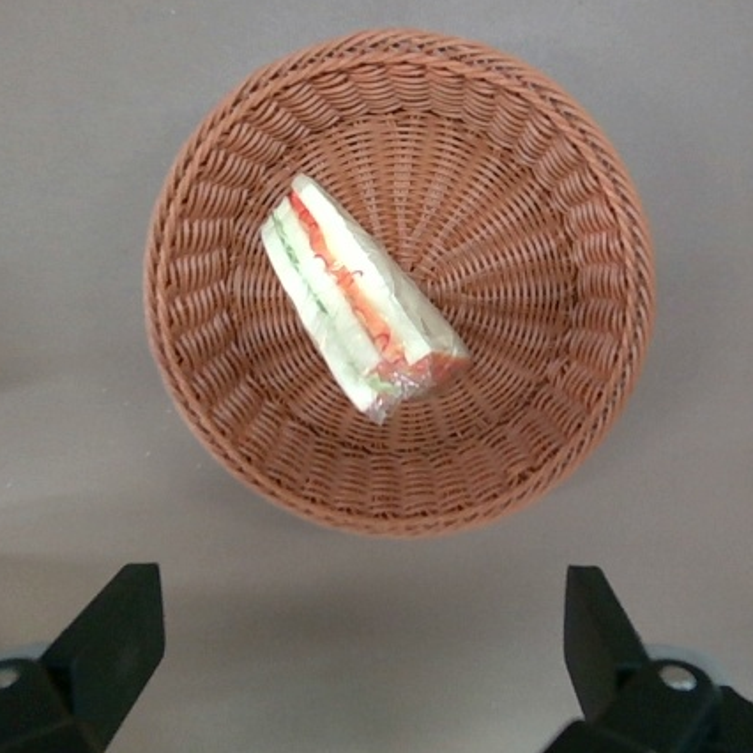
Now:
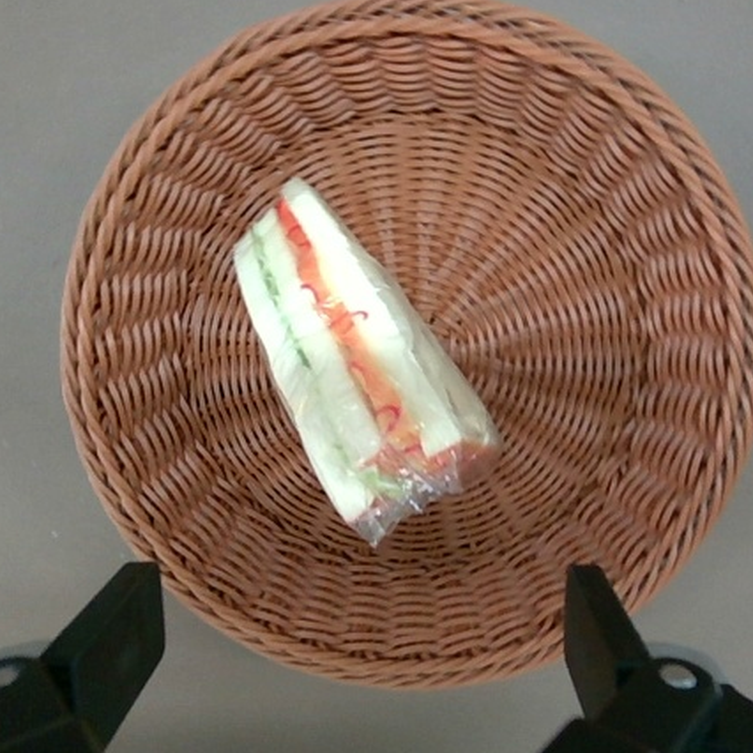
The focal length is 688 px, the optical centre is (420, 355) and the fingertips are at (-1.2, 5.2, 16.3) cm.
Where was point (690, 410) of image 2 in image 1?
[606, 319]
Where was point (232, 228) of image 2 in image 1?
[256, 213]
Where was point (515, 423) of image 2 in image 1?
[481, 340]
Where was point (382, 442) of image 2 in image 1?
[379, 358]
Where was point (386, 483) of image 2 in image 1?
[384, 383]
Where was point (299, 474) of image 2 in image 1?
[325, 392]
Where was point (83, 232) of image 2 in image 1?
[153, 230]
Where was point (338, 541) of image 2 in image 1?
[359, 439]
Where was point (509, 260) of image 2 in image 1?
[465, 219]
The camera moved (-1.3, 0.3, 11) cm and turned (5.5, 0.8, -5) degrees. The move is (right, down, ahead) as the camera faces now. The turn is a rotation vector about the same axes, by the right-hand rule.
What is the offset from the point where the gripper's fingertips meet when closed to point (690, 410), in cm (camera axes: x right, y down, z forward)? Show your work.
In image 1: (606, 319)
Lens distortion: small
Without the rotation = (606, 319) rotated by (-5.5, -0.8, 5) degrees = (595, 401)
Disparity in x = 595 − 690 = -95 px
Pixels from centre = 595 − 420 = 175 px
Depth = (focal length × move right − pixels from centre × move ahead) / disparity = (688 × (-1.3) − 175 × 11) / (-95) = (-894.4 − 1925) / (-95) = -2819.4 / (-95) = 29.7 cm
Right of the camera = (x − centre x) × depth / focal length = (690 − 420) × 29.7 / 688 = 11.7 cm
Down from the camera = (y − centre y) × depth / focal length = (410 − 355) × 29.7 / 688 = 2.4 cm
From the fingertips = (right, down, depth) − fingertips = (11.7, 2.4, 29.7) − (-1.2, 5.2, 16.3) = (12.9, -2.8, 13.4) cm
Would the fingertips close on that exact spot? no
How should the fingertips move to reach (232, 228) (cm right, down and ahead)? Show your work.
In image 1: (256, 213)
Lens distortion: small
Without the rotation = (256, 213) rotated by (-5.5, -0.8, 5) degrees = (259, 266)
Disparity in y = 266 − 228 = 38 px
Pixels from centre = 266 − 355 = -89 px
Depth = (focal length × move down − pixels from centre × move ahead) / disparity = (688 × 0.3 − (-89) × 11) / 38 = (206.4 − (-979)) / 38 = 1185.4 / 38 = 31.2 cm
Right of the camera = (x − centre x) × depth / focal length = (232 − 420) × 31.2 / 688 = -8.5 cm
Down from the camera = (y − centre y) × depth / focal length = (228 − 355) × 31.2 / 688 = -5.8 cm
From the fingertips = (right, down, depth) − fingertips = (-8.5, -5.8, 31.2) − (-1.2, 5.2, 16.3) = (-7.3, -11.0, 14.9) cm
Would the fingertips close on that exact spot? no
